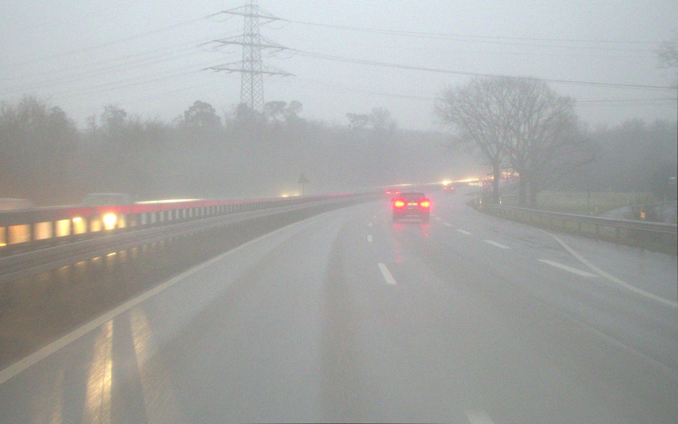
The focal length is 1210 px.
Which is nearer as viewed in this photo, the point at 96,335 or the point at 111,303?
the point at 96,335

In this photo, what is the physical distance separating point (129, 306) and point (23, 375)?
5578 millimetres

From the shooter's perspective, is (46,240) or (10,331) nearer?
(10,331)

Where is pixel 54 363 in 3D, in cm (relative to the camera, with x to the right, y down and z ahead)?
(-251, 138, 1078)

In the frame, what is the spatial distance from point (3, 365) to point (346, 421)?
11.7ft

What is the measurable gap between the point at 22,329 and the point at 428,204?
4910cm

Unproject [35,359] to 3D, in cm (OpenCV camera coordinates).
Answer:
(-267, 134, 1074)

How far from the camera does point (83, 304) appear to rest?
15.4m

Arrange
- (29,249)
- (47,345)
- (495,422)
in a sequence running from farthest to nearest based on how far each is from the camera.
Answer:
(29,249) → (47,345) → (495,422)

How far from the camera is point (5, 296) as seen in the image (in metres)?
17.2

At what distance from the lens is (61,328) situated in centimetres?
1313

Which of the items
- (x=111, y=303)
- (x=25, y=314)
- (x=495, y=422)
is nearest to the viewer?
(x=495, y=422)

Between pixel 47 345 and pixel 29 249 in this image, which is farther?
pixel 29 249

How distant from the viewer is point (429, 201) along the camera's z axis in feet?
201

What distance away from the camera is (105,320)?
45.7ft

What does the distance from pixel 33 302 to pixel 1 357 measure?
530 cm

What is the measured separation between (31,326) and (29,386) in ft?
11.6

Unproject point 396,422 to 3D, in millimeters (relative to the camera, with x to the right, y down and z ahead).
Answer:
(399, 1427, 8119)

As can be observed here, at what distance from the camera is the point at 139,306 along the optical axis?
51.8 ft

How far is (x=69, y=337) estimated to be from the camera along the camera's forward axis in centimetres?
1233

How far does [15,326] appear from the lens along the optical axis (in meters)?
13.2

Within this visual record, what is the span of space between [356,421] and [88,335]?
5341 millimetres

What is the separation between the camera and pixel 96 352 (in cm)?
1156
